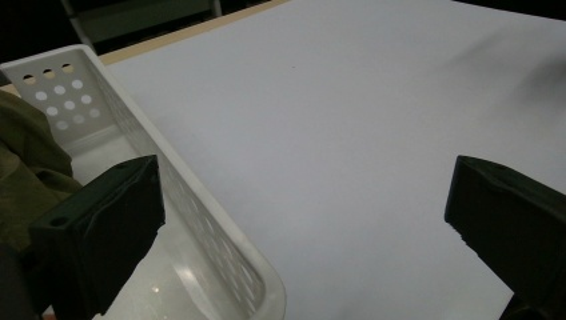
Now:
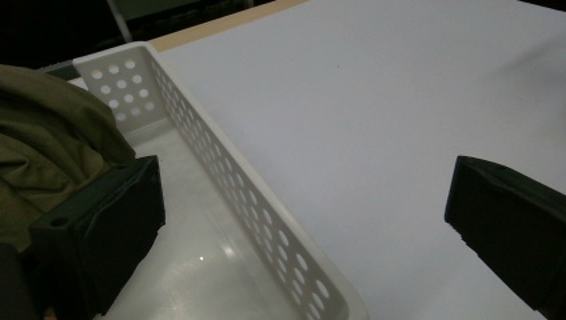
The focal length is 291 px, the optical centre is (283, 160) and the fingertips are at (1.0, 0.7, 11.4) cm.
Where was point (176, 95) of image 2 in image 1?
[118, 101]
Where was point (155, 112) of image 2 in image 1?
[101, 119]
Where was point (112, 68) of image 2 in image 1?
[47, 73]
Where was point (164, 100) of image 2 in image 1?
[109, 106]
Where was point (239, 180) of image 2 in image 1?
[181, 189]
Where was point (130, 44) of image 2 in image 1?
[64, 48]
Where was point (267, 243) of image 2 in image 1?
[217, 257]
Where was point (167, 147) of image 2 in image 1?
[114, 155]
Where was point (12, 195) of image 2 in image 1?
out of view
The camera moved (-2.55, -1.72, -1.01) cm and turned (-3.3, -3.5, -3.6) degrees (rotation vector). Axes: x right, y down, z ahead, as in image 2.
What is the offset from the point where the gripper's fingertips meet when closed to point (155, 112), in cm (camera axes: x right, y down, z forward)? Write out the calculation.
In image 1: (101, 119)
Lens distortion: small
With the camera's turn undone = (101, 119) rotated by (3.3, 3.5, 3.6) degrees = (126, 93)
Shift in x = 126 - 155 = -29 px
Pixels from centre = 126 - 283 = -157 px
Depth = (focal length * move right - pixels from centre * move ahead) / shift = (291 * (-2.55) - (-157) * (-1.01)) / (-29) = (-742.05 - 158.57) / (-29) = -900.62 / (-29) = 31.1 cm
Right of the camera = (x - centre x) * depth / focal length = (155 - 283) * 31.1 / 291 = -13.7 cm
Down from the camera = (y - centre y) * depth / focal length = (112 - 160) * 31.1 / 291 = -5.1 cm
Offset = (right, down, depth) - fingertips = (-13.7, -5.1, 31.1) - (1.0, 0.7, 11.4) = (-14.7, -5.8, 19.7) cm
If I closed now, would that point be between the fingertips? no
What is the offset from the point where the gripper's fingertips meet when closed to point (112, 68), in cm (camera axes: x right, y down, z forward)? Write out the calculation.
In image 1: (47, 73)
Lens distortion: small
With the camera's turn undone = (47, 73) rotated by (3.3, 3.5, 3.6) degrees = (77, 45)
Shift in x = 77 - 112 = -35 px
Pixels from centre = 77 - 283 = -206 px
Depth = (focal length * move right - pixels from centre * move ahead) / shift = (291 * (-2.55) - (-206) * (-1.01)) / (-35) = (-742.05 - 208.06) / (-35) = -950.11 / (-35) = 27.1 cm
Right of the camera ≈ -16.1 cm
Down from the camera ≈ -8.6 cm
Offset = (right, down, depth) - fingertips = (-16.1, -8.6, 27.1) - (1.0, 0.7, 11.4) = (-17.1, -9.3, 15.7) cm
If I closed now, would that point be between the fingertips? no
